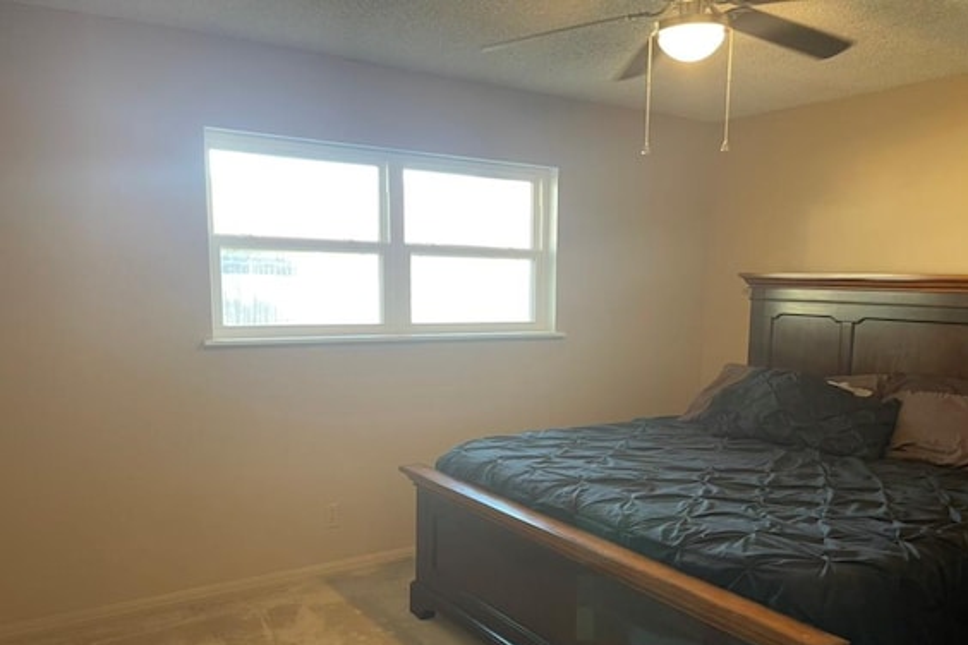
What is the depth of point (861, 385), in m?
3.740
